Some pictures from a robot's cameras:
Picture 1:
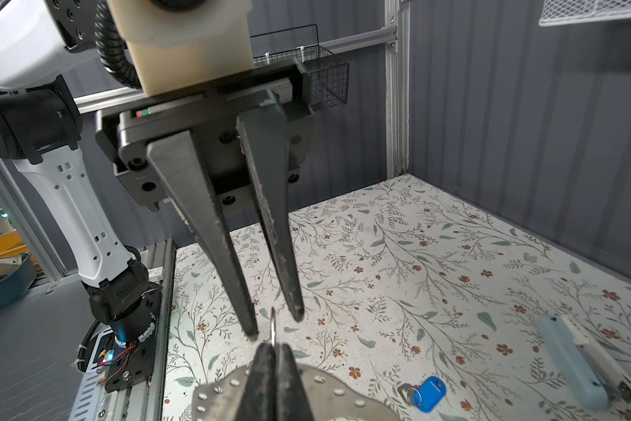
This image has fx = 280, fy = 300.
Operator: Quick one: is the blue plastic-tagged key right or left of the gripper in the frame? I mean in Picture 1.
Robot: right
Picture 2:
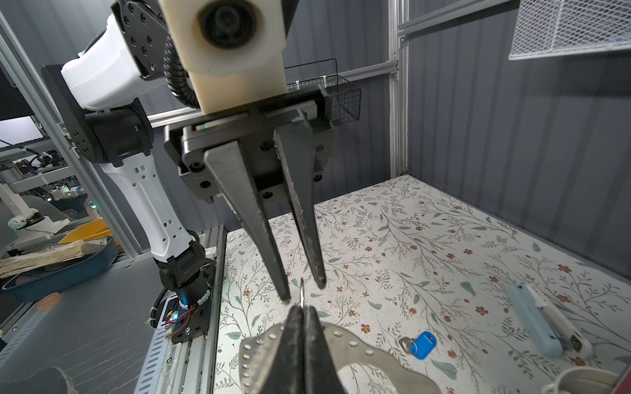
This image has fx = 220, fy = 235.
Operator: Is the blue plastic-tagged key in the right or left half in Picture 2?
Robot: right
